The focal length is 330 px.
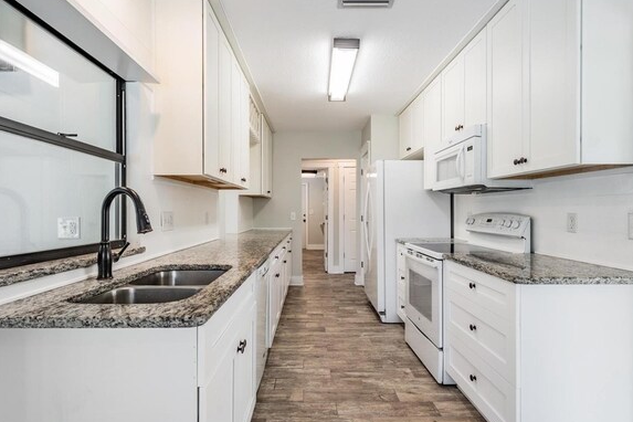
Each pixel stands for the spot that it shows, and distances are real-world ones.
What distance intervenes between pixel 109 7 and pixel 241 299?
4.77 feet

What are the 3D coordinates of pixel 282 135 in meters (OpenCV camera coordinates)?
(-0.54, -1.19, 5.20)

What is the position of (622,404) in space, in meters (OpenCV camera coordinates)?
(1.34, 0.85, 1.45)

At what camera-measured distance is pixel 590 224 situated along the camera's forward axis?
5.80 ft

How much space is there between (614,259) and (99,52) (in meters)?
2.67

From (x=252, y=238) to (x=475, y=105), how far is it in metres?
2.36

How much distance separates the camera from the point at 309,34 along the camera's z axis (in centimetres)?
242

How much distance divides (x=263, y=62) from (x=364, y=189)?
228cm

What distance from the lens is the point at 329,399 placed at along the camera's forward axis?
2.04m

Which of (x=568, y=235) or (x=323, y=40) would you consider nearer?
(x=568, y=235)

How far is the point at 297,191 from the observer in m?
5.17

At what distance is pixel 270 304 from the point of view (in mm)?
2553

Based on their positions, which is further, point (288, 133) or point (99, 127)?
point (288, 133)

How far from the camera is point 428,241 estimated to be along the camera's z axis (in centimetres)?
313

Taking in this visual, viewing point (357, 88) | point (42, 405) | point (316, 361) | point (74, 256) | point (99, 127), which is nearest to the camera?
point (42, 405)

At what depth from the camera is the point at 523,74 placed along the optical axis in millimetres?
1897

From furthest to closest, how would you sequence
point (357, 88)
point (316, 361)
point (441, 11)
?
point (357, 88)
point (316, 361)
point (441, 11)

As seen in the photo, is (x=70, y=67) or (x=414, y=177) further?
(x=414, y=177)

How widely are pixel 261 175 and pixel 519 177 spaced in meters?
2.91

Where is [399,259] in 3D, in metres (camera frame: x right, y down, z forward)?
(0.83, 0.48, 3.32)

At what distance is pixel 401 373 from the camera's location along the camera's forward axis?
2374 millimetres

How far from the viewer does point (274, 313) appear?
9.27 ft

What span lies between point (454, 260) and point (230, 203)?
8.82 feet
